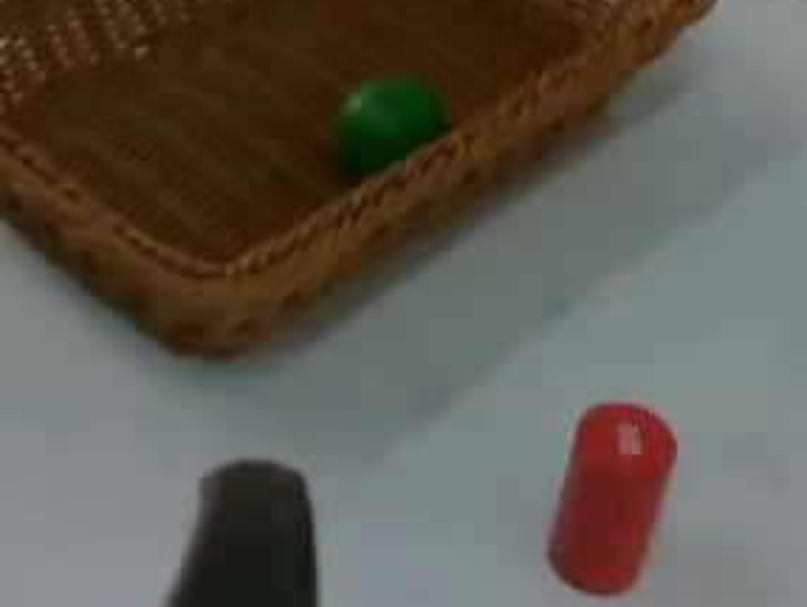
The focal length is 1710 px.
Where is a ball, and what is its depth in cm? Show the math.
Position in the image: (390, 125)
Opposite edges: (334, 150), (434, 91)
Apparent size = √((434 - 334)² + (150 - 91)²) = 116 px
Actual size ≈ 4.3 cm
Depth = focal length · actual size / apparent size = 1710 · 4.3 / 116 = 63.4 cm
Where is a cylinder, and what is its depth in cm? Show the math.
Position in the image: (610, 498)
Opposite edges: (563, 486), (658, 510)
Apparent size = √((658 - 563)² + (510 - 486)²) = 98 px
Actual size ≈ 2.8 cm
Depth = focal length · actual size / apparent size = 1710 · 2.8 / 98 = 48.9 cm
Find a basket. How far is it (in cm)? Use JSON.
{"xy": [55, 199], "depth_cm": 58.2}
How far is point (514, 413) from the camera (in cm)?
59.7
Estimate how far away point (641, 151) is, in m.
0.711
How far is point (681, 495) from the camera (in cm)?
57.4
